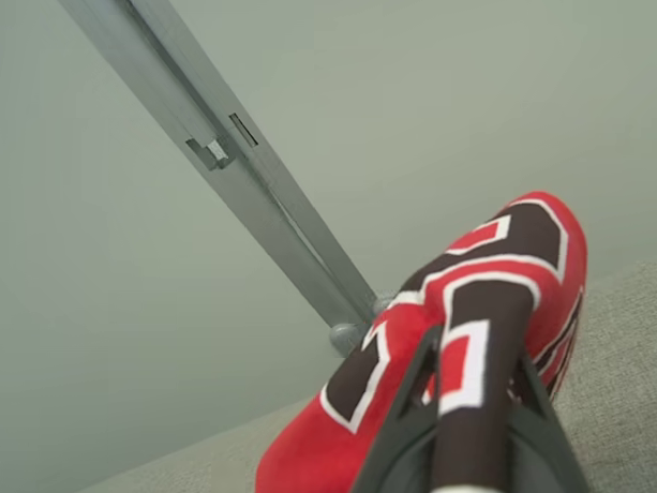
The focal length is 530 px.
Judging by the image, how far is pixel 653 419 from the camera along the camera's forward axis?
0.620 feet

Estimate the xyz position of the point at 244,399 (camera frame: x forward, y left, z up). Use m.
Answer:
(0.748, 0.111, -0.209)

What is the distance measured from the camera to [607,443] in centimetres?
19.2

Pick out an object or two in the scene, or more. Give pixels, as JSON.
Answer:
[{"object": "jersey", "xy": [472, 298]}]

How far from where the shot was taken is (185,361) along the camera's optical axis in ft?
2.35

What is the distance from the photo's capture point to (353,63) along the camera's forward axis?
515 mm

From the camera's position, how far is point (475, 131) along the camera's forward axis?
0.53m

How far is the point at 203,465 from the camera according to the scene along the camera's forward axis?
323mm

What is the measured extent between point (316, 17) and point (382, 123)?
109 mm

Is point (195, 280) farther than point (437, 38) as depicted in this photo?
Yes

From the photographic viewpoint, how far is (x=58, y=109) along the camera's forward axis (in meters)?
0.56

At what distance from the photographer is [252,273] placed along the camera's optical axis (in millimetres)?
644

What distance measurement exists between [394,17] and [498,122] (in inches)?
5.53

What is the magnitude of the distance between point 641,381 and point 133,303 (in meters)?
0.59

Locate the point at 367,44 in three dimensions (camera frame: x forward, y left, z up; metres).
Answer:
(0.506, -0.038, 0.185)

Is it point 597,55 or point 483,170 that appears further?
point 483,170

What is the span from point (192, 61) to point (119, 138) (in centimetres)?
10.8

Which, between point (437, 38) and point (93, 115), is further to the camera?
point (93, 115)
